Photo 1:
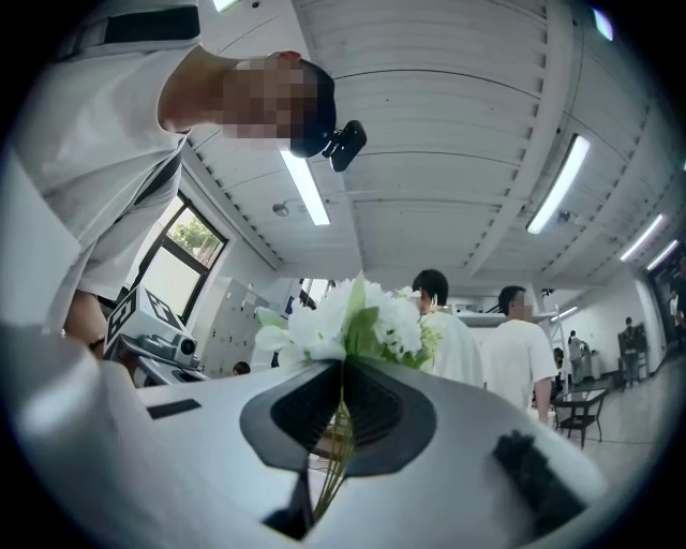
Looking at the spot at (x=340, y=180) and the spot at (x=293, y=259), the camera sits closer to the spot at (x=340, y=180).
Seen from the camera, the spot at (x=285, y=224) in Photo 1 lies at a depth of 2.5 meters.
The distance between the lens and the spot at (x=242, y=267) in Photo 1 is 2.7 meters.
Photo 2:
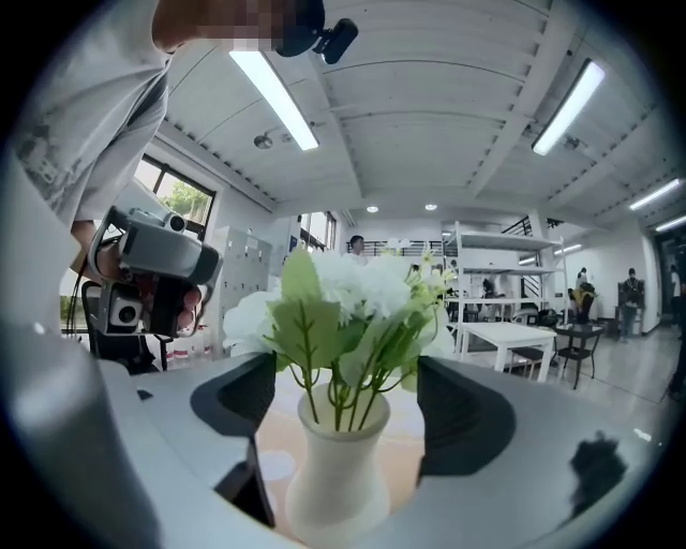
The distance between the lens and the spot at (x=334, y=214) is 5.3 meters.
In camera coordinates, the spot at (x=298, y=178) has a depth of 2.5 meters.
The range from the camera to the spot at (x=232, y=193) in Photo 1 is 2.0 meters.
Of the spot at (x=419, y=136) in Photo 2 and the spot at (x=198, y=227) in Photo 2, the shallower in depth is the spot at (x=419, y=136) in Photo 2.
